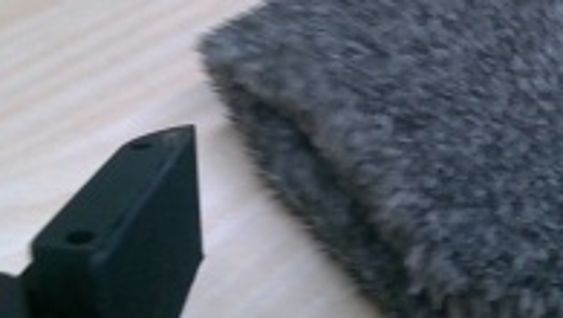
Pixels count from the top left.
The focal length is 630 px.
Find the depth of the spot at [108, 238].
Maybe 7.3 cm.

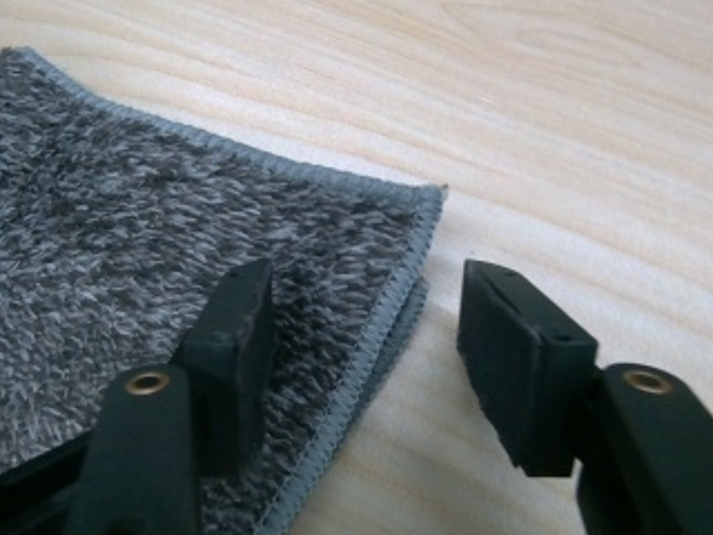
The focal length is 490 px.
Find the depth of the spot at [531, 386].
Maybe 7.0 cm.

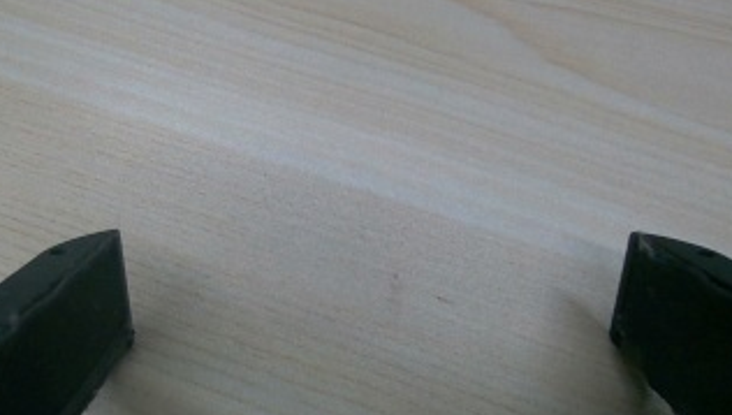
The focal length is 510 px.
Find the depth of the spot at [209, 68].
Maybe 12.5 cm.

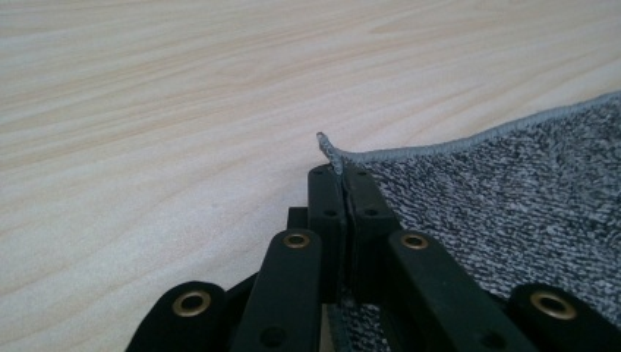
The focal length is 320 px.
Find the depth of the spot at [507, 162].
Maybe 11.7 cm.

